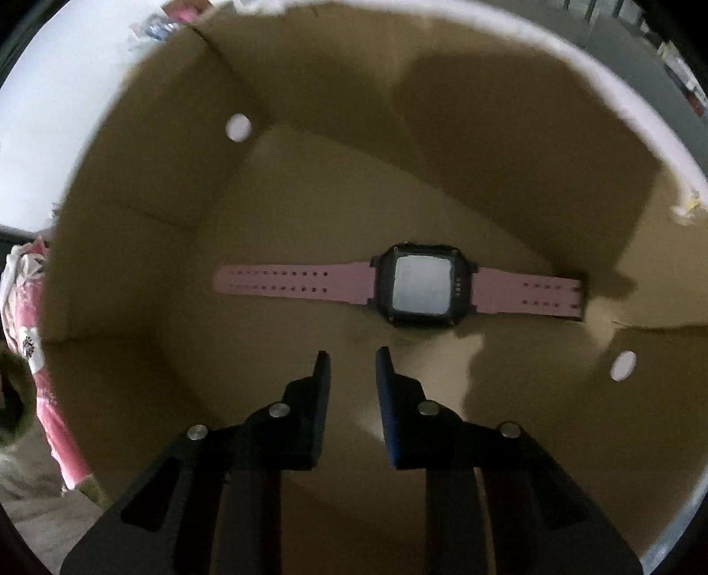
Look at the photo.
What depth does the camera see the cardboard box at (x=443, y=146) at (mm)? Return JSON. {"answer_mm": 105}
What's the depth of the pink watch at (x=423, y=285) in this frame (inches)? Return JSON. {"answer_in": 4.7}
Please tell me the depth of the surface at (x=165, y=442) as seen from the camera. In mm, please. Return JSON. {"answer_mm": 112}
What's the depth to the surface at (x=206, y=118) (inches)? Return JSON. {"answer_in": 4.9}
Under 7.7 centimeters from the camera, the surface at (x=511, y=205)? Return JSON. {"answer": false}
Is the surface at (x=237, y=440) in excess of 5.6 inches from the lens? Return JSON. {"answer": false}
